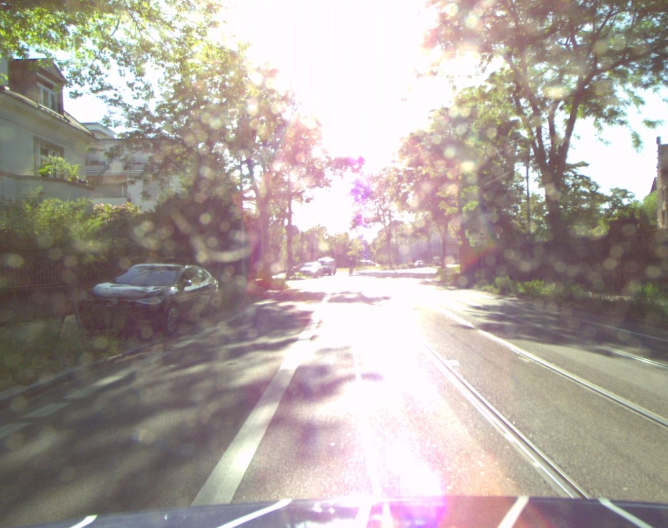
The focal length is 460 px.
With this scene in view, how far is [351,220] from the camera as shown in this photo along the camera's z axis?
72067mm

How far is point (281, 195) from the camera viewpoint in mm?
40637

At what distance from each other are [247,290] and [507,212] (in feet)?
179

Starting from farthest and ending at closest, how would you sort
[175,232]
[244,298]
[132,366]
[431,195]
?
[431,195] > [175,232] > [244,298] > [132,366]

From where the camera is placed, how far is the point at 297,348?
920 centimetres

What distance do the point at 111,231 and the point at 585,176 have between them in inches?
1533

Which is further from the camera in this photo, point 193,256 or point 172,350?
point 193,256

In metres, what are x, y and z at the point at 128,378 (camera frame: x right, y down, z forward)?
(-3.17, 1.78, 7.48)

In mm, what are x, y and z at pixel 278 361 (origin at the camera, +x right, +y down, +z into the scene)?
(-927, 1682, 8098)

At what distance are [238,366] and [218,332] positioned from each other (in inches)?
170

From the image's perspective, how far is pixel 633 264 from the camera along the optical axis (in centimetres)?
1591

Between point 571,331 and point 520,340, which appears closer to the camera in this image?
point 520,340

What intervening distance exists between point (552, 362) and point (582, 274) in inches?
572

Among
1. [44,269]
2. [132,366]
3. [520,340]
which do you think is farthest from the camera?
[44,269]

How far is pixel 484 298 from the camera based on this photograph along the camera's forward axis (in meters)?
19.0

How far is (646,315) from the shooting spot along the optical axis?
10.3 meters

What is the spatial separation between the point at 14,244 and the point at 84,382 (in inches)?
244

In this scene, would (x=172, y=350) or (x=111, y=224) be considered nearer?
(x=172, y=350)

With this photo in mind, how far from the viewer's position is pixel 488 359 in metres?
7.45

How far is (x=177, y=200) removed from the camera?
28.7 metres

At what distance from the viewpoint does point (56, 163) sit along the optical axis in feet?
66.4

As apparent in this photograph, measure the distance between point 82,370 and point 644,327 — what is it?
11.2 meters

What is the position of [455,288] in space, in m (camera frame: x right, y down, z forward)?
(7.03, 1.40, 25.87)
